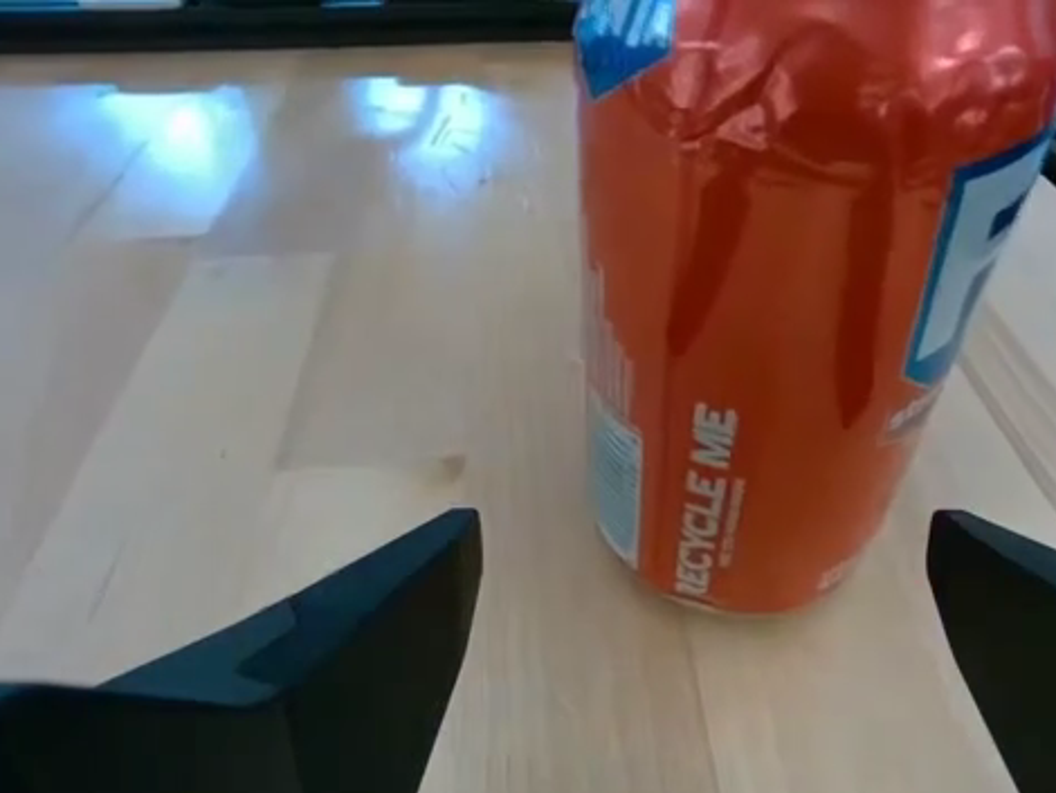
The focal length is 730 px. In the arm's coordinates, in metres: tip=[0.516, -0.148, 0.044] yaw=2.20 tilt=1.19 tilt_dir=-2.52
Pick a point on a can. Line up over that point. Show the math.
Can: pixel (807, 295)
Spot straight below the gripper: (677, 690)
Offset right in the image: about 0.010 m
Offset up in the image: about 0.009 m
Image right, in the arm's axes = (cos(yaw), sin(yaw)) = (cos(2.20), sin(2.20)) = (-0.589, 0.808)
Image up, in the arm's axes = (-sin(yaw), cos(yaw)) = (-0.808, -0.589)
Move = offset right * image right + offset up * image up = 0.010 * (-0.589, 0.808) + 0.009 * (-0.808, -0.589) = (-0.013, 0.003) m
Goal = tip + move = (0.516, -0.148) + (-0.013, 0.003) = (0.503, -0.145) m
Length of the move = sqrt((-0.013)^2 + 0.003^2) = 0.013 m
Lined up to begin with (within 0.02 m)? 0.013 < 0.02, so yes
